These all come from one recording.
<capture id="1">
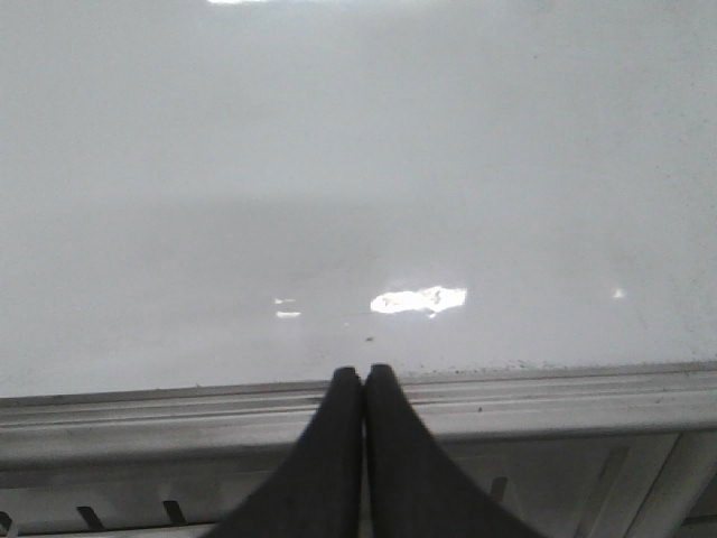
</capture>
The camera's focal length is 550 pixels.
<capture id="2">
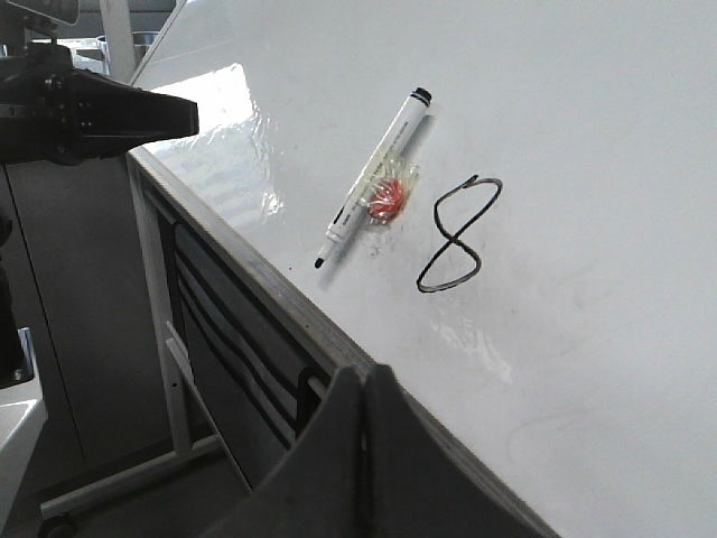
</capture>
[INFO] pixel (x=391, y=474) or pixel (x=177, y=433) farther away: Pixel (x=177, y=433)
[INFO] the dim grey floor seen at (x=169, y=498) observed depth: 126.1cm
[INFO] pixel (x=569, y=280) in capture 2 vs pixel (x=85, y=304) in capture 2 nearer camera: Pixel (x=569, y=280) in capture 2
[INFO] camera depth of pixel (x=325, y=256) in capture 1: 17.1cm
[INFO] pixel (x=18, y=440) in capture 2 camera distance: 42.6cm
